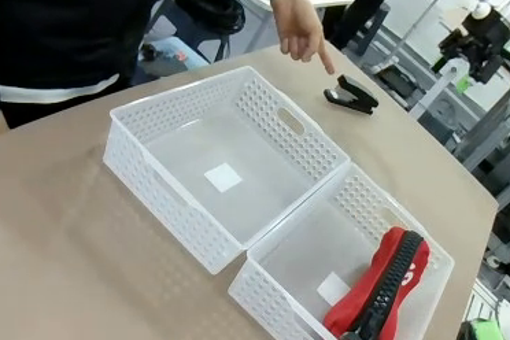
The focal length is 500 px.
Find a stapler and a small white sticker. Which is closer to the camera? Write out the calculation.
Stapler: at (350, 95), depth ≈ 100.8 cm
Small white sticker: at (333, 289), depth ≈ 63.3 cm
Depths: 63.3 < 100.8
Closer: small white sticker
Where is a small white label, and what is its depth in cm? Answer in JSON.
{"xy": [224, 177], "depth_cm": 65.7}
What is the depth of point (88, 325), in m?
0.434
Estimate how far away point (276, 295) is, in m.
0.496
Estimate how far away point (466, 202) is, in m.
1.006
